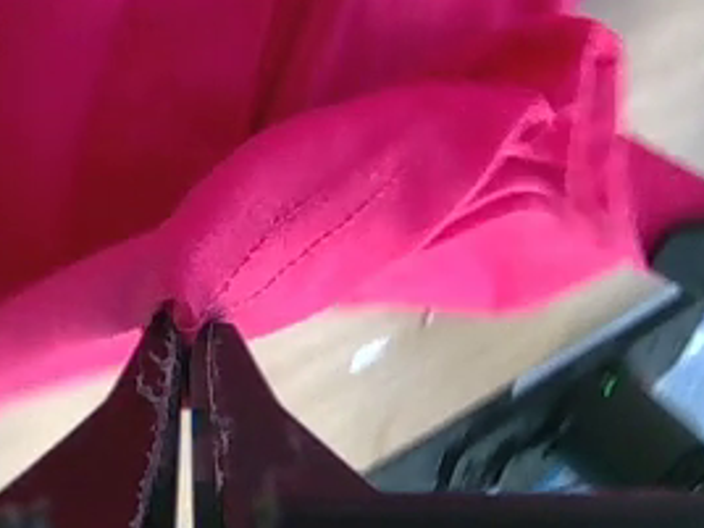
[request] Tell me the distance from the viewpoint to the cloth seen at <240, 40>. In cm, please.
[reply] 22.5 cm
